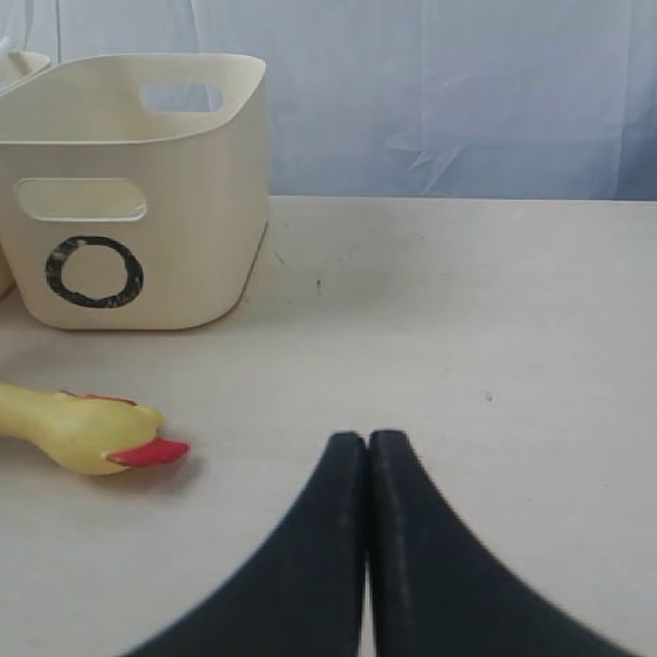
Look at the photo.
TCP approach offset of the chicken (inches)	8.0
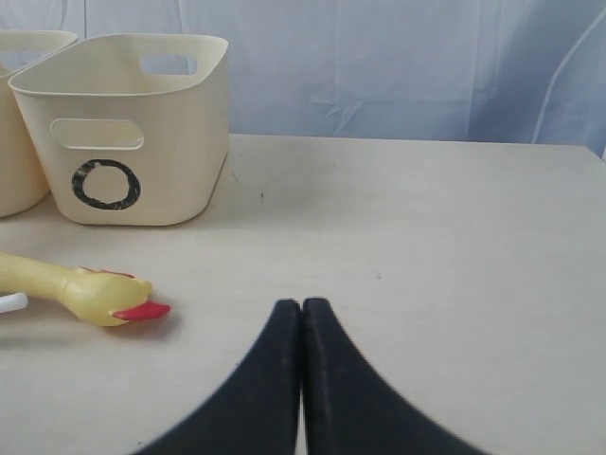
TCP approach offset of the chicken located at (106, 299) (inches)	8.0
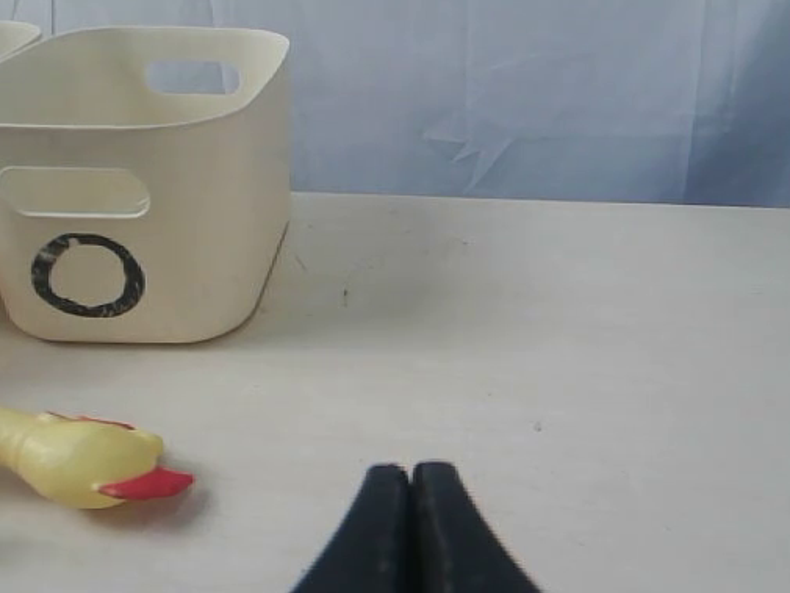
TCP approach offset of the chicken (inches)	8.0
